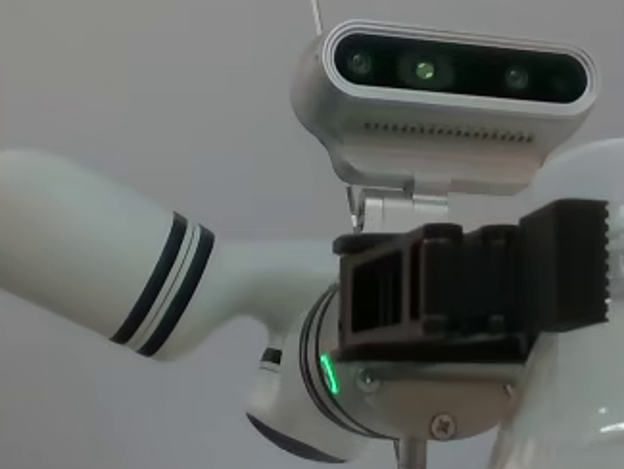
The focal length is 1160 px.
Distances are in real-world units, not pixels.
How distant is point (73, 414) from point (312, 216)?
216 millimetres

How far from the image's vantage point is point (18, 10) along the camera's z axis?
790 millimetres

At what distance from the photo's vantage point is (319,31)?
80.1 centimetres

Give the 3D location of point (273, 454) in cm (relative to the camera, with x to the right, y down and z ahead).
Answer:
(-2.8, 15.9, 83.4)

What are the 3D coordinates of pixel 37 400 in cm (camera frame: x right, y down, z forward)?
(-19.0, 11.6, 81.7)

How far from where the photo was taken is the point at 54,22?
792 mm

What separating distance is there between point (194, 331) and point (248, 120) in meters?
0.37

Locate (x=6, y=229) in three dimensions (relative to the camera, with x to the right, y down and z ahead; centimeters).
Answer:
(-10.8, -0.1, 42.5)

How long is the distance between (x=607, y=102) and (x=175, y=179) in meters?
0.31

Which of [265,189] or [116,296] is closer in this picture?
[116,296]

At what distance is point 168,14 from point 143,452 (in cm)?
30.3

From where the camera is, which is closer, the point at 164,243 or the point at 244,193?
the point at 164,243

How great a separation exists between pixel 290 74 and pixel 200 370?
216mm

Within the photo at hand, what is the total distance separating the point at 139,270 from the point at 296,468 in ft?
1.41

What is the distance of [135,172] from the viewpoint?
0.81m

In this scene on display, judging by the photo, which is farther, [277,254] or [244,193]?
[244,193]

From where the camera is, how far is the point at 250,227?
0.82m

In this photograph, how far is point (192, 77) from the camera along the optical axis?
802mm

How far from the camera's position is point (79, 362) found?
817mm

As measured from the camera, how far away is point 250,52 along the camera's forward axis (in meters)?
0.80

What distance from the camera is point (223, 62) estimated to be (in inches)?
31.56
